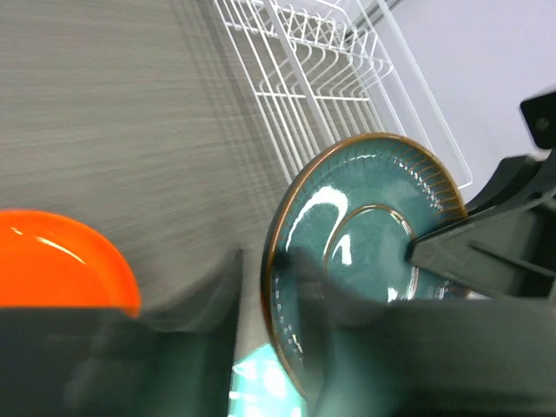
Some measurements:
Operator: In this picture, how far from the camera is the spot at pixel (152,203)? Tell me briefly.
Robot: Maybe 0.330 m.
Operator: Can you tell how far the spot at pixel (501,36) is from the camera? Tell me briefly.
Robot: The camera is 0.576 m from the spot at pixel (501,36).
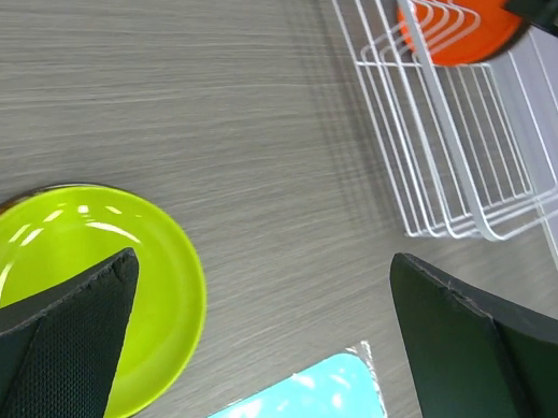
Operator: In this picture, how far from the camera is the spot at pixel (166,263)? Tell me briefly.
Robot: Maybe 0.302 m.
Operator: Can you tell how far the spot at pixel (310,214) is from the camera? Tell me briefly.
Robot: The camera is 0.400 m from the spot at pixel (310,214).
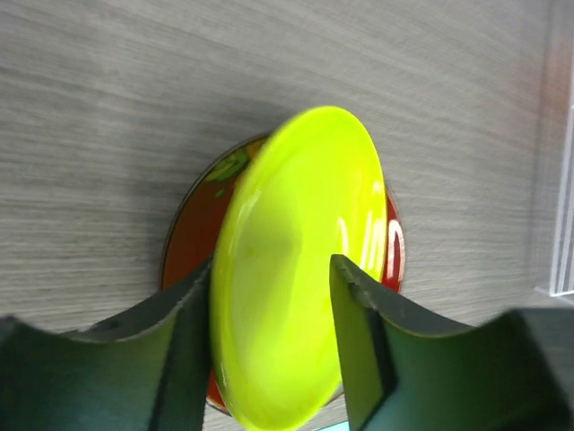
Operator: In this picture, how far from the camera is the spot at pixel (394,402)? Tell me briefly.
Robot: Maybe 0.070 m.
Operator: Can you tell how far the spot at pixel (43,162) is from the camera? Tell me briefly.
Robot: The camera is 0.142 m from the spot at pixel (43,162).
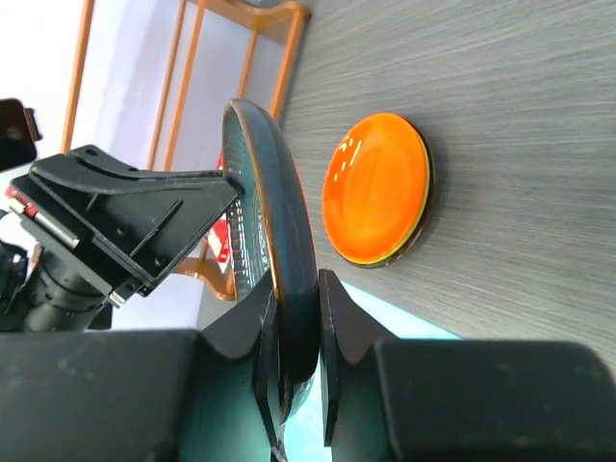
Operator: In this picture, how far from the camera is the spot at pixel (150,221)? Tell me briefly.
Robot: Maybe 0.225 m.
Operator: Can you tell how far the spot at pixel (296,237) is from the camera? Tell me briefly.
Robot: The camera is 0.107 m from the spot at pixel (296,237).
